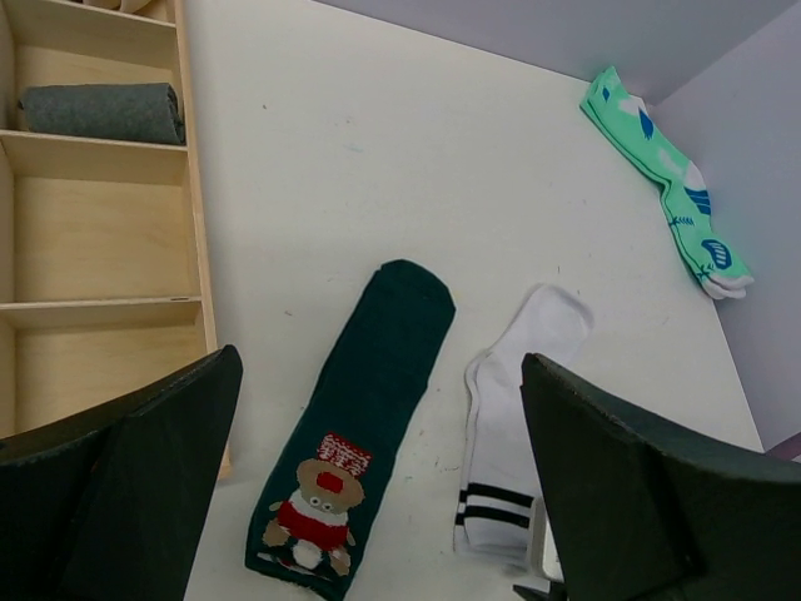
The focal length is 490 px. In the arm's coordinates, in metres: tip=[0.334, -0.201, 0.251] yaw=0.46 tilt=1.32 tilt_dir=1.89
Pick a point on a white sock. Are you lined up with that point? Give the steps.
White sock: at (552, 324)
Spot straight below the gripper: (231, 443)
Offset right in the picture ≈ 0.304 m
Offset up in the picture ≈ 0.141 m
Picture right, in the arm's axes = (cos(yaw), sin(yaw)) = (cos(0.46), sin(0.46)) = (0.896, 0.444)
Picture up, in the arm's axes = (-sin(yaw), cos(yaw)) = (-0.444, 0.896)
Move = offset right · picture right + offset up · picture up = 0.304 · (0.896, 0.444) + 0.141 · (-0.444, 0.896) = (0.210, 0.261) m
New position = tip + move = (0.334, -0.201) + (0.210, 0.261) = (0.544, 0.060) m
Distance to move = √(0.210² + 0.261²) = 0.335 m
Lined up (within 0.02 m)? 0.335 ≥ 0.02, so no
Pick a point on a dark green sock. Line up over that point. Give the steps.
Dark green sock: at (318, 506)
Spot straight below the gripper: (231, 443)
Offset right in the picture ≈ 0.064 m
Offset up in the picture ≈ -0.040 m
Picture right, in the arm's axes = (cos(yaw), sin(yaw)) = (cos(0.46), sin(0.46)) = (0.896, 0.444)
Picture up, in the arm's axes = (-sin(yaw), cos(yaw)) = (-0.444, 0.896)
Move = offset right · picture right + offset up · picture up = 0.064 · (0.896, 0.444) + (-0.040) · (-0.444, 0.896) = (0.075, -0.007) m
New position = tip + move = (0.334, -0.201) + (0.075, -0.007) = (0.409, -0.208) m
Distance to move = √(0.075² + (-0.007)²) = 0.075 m
Lined up already (within 0.02 m)? 0.075 ≥ 0.02, so no
